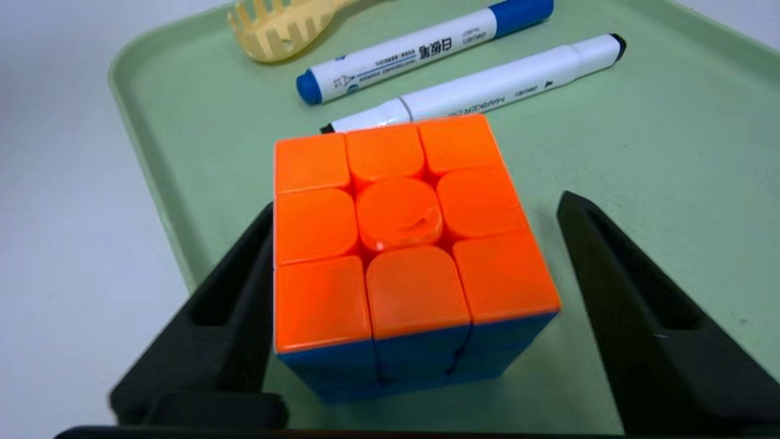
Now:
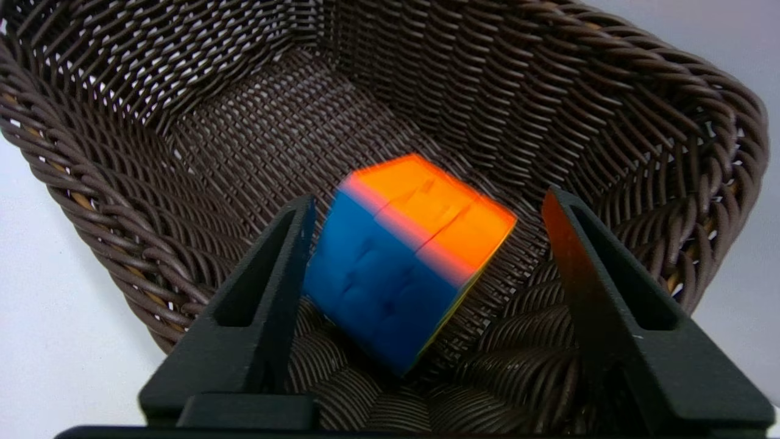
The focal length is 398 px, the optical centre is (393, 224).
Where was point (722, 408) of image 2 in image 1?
on the gripper
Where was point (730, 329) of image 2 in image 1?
out of view
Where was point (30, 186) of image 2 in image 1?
out of view
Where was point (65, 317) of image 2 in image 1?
out of view
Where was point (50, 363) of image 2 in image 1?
out of view
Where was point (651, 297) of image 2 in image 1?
on the gripper
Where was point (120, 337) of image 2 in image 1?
out of view
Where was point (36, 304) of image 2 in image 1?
out of view
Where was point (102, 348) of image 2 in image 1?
out of view
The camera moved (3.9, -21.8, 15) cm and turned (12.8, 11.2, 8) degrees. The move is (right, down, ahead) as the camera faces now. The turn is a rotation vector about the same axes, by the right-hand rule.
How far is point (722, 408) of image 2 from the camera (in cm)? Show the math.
Match in image 1: it moves with the camera, so can't triangulate
Depth ≈ 6.5 cm
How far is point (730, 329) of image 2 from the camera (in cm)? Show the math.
Match in image 1: out of view, so can't triangulate
Depth ≈ 24.3 cm
